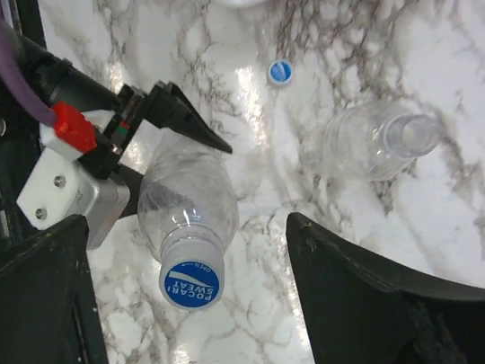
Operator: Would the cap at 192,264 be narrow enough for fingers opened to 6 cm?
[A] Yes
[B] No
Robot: A
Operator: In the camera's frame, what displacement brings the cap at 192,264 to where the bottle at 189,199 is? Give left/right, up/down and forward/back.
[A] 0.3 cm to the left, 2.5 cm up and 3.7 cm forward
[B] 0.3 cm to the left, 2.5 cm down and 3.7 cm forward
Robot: A
